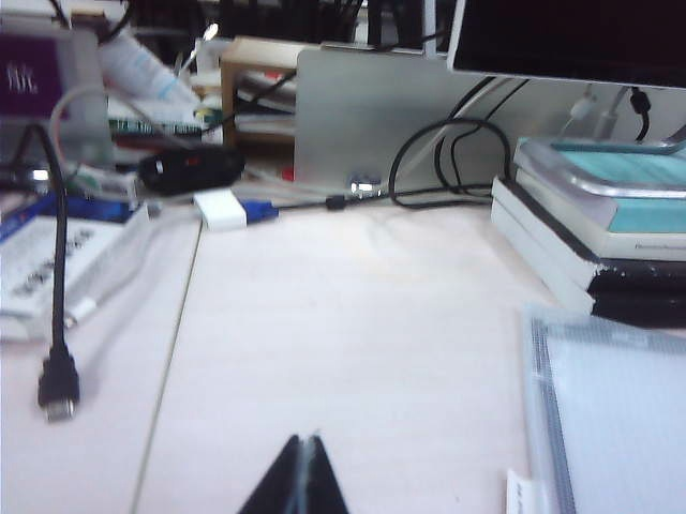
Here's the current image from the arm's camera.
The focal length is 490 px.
fingertips to the file bag at (617, 419), forward component along the gripper's pointing direction only? Use a full sentence.
Counting only the direction the gripper points, the file bag at (617, 419) is ahead of the jaw tips by 16.0cm.
fingertips to the loose plug at (57, 392), forward component along the gripper's pointing direction only? Use a full sentence.
Counting only the direction the gripper points, the loose plug at (57, 392) is ahead of the jaw tips by 13.4cm.
fingertips to the adapter at (224, 209), forward component along the gripper's pointing direction only? Use a full sentence.
Counting only the direction the gripper points, the adapter at (224, 209) is ahead of the jaw tips by 38.3cm.
Sideways, where's the file bag at (617, 419) compared to the fingertips? Use a full sentence.
The sideways correction needed to align the end effector with the file bag at (617, 419) is 17.7cm to the right.
Where is the loose plug at (57, 392) left-right relative to the gripper fingers, and how far? Use a full sentence.
Compared with the fingertips, the loose plug at (57, 392) sits off to the side by 15.5cm to the left.
